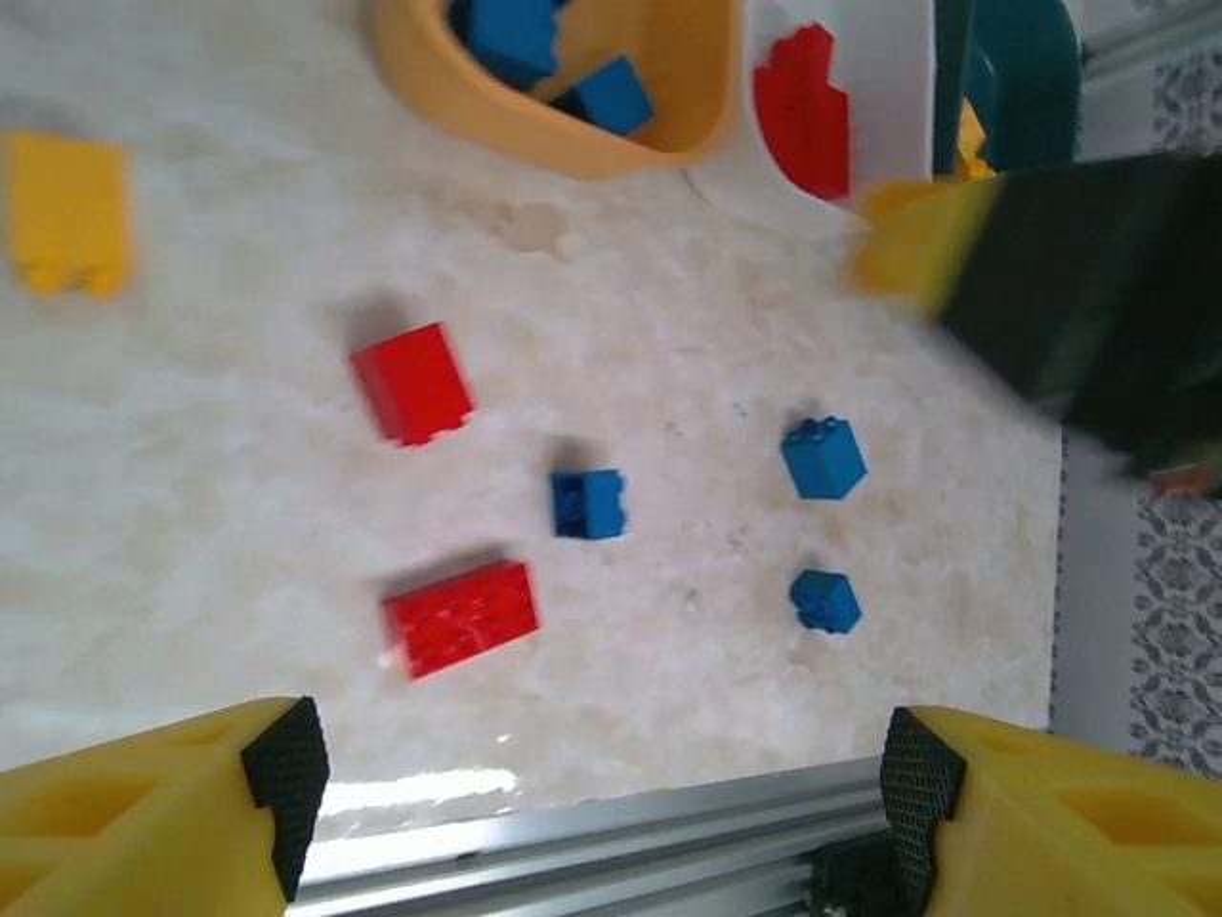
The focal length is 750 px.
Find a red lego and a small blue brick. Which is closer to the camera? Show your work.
Red lego: at (409, 373), depth ~ 29.1 cm
Small blue brick: at (825, 600), depth ~ 44.7 cm
Depths: 29.1 < 44.7
Closer to the camera: red lego
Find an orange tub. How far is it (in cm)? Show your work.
Location: (680, 42)
Endpoints: (394, 89), (736, 89)
Span in the image = 736 - 394 = 342 px
Physical span ~ 15.5 cm
Depth = focal length * physical span / span in the image = 750 * 15.5 / 342 = 34.0 cm
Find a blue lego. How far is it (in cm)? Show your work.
Location: (821, 449)
Endpoints: (808, 418), (838, 499)
Span in the image = sqrt((838 - 808)**2 + (499 - 418)**2) = 86 px
Physical span ~ 5.3 cm
Depth = focal length * physical span / span in the image = 750 * 5.3 / 86 = 46.2 cm
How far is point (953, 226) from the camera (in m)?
0.180
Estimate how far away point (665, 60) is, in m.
0.380
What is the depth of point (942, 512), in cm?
57.5
